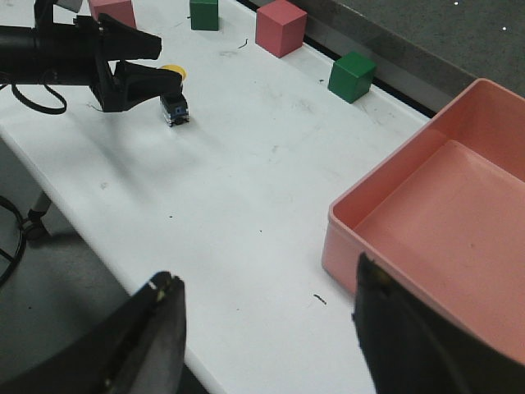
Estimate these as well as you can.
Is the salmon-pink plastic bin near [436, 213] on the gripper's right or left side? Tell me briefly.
Confirmed: right.
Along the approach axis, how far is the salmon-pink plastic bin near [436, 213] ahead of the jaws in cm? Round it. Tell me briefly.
Something like 36 centimetres.
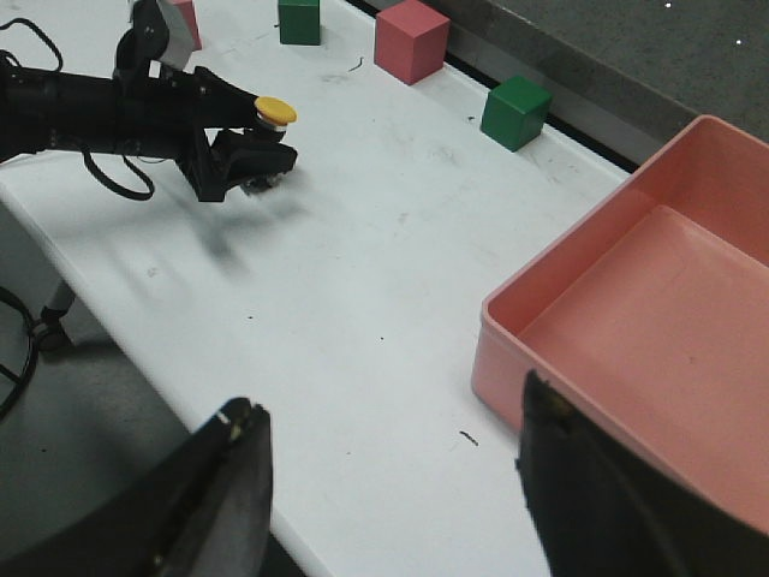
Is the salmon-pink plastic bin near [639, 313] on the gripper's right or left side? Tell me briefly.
Confirmed: right.
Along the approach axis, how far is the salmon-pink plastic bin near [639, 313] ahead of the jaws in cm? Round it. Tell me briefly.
Something like 36 centimetres.
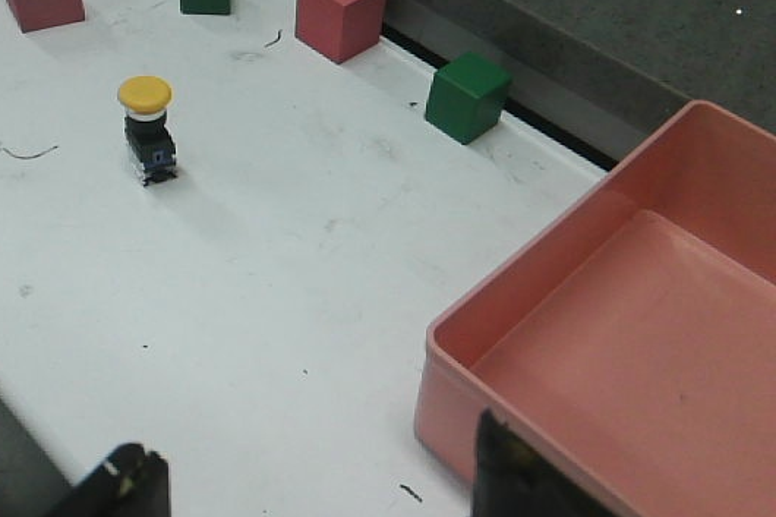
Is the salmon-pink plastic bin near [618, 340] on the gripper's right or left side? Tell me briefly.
Confirmed: right.
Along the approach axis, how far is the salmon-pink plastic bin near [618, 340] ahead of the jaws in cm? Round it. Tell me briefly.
Something like 36 centimetres.
